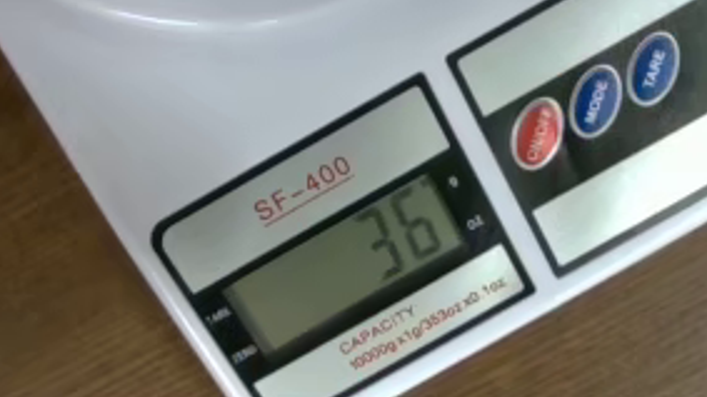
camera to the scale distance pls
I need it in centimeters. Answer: About 17.2 centimeters.
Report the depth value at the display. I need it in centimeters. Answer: I'd say 18.0 centimeters.
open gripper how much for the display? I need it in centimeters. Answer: 1.7 centimeters wide.
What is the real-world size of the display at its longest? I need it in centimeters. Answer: That's around 5.1 centimeters.
